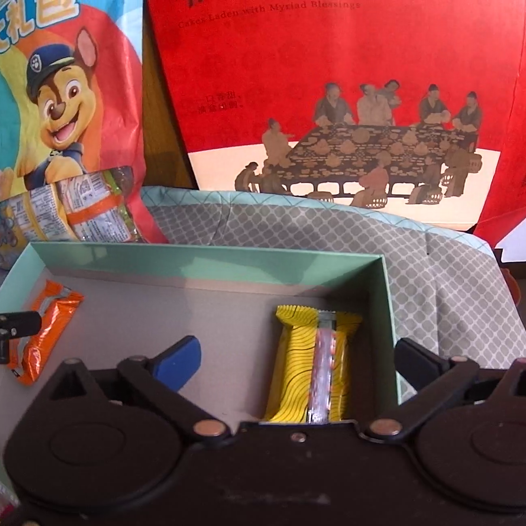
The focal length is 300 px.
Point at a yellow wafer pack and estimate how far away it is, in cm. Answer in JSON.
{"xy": [308, 391], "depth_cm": 18.9}
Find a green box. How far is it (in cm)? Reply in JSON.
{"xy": [149, 296], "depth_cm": 26.5}
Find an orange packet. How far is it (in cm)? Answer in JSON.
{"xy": [57, 304], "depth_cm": 23.5}
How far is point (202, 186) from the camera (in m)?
0.333
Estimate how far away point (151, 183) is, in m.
0.362
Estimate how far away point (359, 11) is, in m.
0.183
